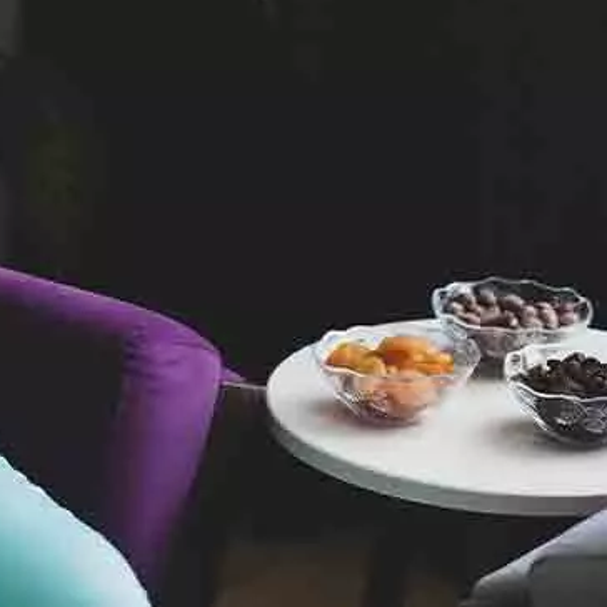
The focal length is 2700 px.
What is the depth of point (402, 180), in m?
3.050
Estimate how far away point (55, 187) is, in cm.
311.5
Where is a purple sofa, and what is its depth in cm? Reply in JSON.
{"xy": [39, 377], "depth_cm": 228.9}
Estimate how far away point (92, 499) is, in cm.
226.6
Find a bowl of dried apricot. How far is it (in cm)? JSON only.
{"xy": [394, 369], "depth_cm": 235.0}
